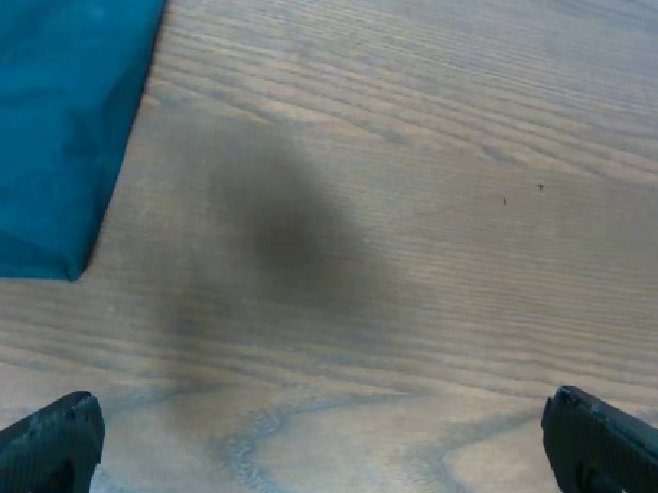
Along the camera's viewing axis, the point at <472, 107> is 38.1 cm out.
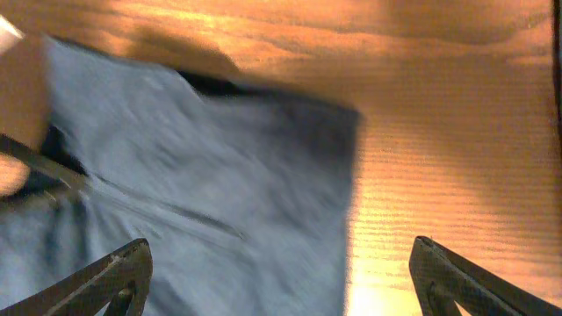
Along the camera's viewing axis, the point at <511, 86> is 20.3 cm out.
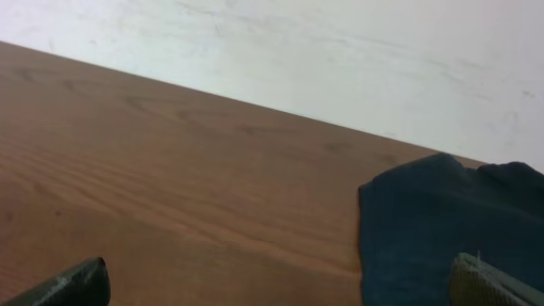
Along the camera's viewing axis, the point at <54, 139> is 42.3 cm out.
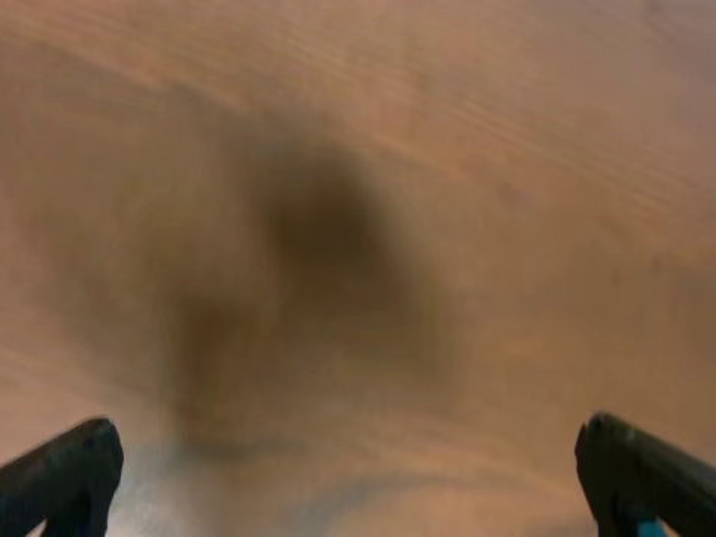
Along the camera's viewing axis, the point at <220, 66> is 30.4 cm out.
